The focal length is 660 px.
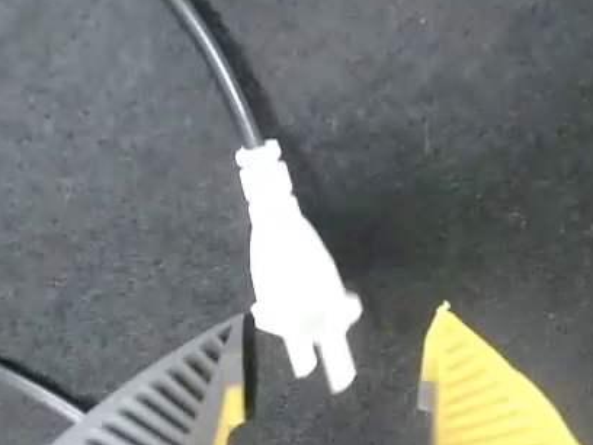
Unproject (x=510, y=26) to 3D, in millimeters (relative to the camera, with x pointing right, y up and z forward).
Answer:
(39, 35, 121)

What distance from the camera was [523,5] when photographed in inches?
4.69

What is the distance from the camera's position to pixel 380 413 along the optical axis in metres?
0.167

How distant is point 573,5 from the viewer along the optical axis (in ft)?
0.391

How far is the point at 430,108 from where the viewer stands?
0.128 meters

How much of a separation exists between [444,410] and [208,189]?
6.5 centimetres

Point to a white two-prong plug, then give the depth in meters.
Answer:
(295, 290), 0.123 meters

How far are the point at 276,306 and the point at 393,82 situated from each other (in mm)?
48

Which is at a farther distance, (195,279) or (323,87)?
(195,279)

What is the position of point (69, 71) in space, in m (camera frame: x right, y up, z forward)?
(-0.043, 0.028, 0.125)

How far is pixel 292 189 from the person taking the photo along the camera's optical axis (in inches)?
5.38

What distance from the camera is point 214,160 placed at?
0.134m

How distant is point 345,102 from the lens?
5.02 inches

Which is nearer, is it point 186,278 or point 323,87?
point 323,87

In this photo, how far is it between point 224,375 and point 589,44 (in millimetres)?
88

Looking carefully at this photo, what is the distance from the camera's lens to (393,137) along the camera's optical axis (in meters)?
0.131

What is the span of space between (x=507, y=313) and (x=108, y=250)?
91 mm

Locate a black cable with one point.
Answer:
(178,9)
